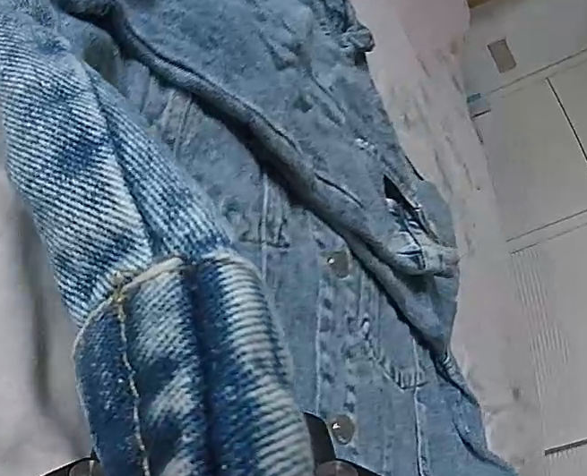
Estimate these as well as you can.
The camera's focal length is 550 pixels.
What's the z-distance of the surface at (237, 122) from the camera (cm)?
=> roughly 28.5 centimetres
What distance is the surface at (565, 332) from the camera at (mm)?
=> roughly 1614 millimetres
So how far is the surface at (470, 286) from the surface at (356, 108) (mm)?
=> roughly 348 millimetres
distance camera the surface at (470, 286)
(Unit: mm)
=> roughly 688 millimetres
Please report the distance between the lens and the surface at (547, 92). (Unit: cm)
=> roughly 213.1 centimetres
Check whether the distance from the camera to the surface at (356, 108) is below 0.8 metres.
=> yes
